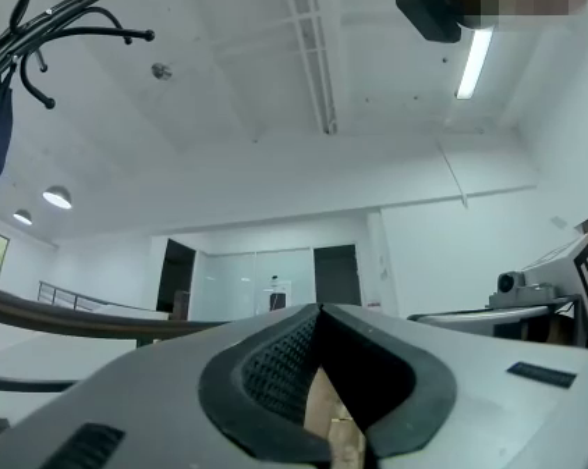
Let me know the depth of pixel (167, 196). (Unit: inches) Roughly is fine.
140 in
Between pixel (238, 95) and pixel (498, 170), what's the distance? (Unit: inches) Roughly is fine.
165 in
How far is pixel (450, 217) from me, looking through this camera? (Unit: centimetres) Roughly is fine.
234 cm
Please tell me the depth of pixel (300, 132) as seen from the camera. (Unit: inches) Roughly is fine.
131 in
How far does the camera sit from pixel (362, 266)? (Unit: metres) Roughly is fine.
4.41 m
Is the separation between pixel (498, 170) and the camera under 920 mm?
nope
